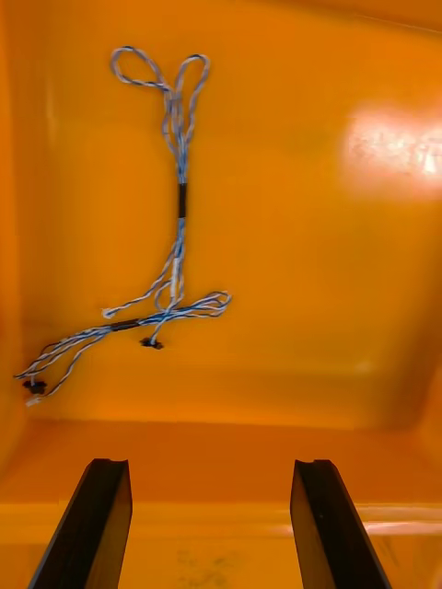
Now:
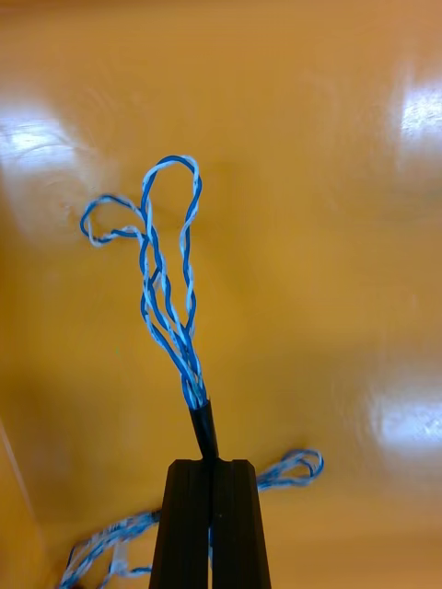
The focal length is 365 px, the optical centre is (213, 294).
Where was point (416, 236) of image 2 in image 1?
[304, 163]
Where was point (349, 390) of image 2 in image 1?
[253, 255]
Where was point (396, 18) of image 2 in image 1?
[309, 38]
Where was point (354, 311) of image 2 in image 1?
[264, 202]
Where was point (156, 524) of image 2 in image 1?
[113, 331]
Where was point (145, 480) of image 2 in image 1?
[111, 298]
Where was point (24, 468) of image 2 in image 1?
[26, 274]
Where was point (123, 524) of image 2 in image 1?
[88, 331]
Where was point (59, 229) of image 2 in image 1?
[97, 106]
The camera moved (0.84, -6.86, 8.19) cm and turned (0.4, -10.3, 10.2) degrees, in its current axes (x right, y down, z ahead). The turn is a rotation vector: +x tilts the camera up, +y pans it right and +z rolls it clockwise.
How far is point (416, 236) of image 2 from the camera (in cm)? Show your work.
In image 1: (304, 163)
Lens distortion: small
Corrected for the turn = (304, 163) rotated by (-0.4, 10.3, -10.2) degrees = (350, 138)
Disparity in y = 138 - 236 = -98 px
Pixels from centre = 138 - 294 = -156 px
Depth = (focal length * move down - pixels from centre * move ahead) / disparity = (365 * (-6.86) - (-156) * 8.19) / (-98) = (-2503.9 - (-1277.64)) / (-98) = -1226.26 / (-98) = 12.5 cm
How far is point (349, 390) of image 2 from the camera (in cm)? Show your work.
In image 1: (253, 255)
Lens distortion: small
Corrected for the turn = (253, 255) rotated by (-0.4, 10.3, -10.2) degrees = (313, 244)
Disparity in y = 244 - 390 = -146 px
Pixels from centre = 244 - 294 = -50 px
Depth = (focal length * move down - pixels from centre * move ahead) / disparity = (365 * (-6.86) - (-50) * 8.19) / (-146) = (-2503.9 - (-409.5)) / (-146) = -2094.4 / (-146) = 14.3 cm
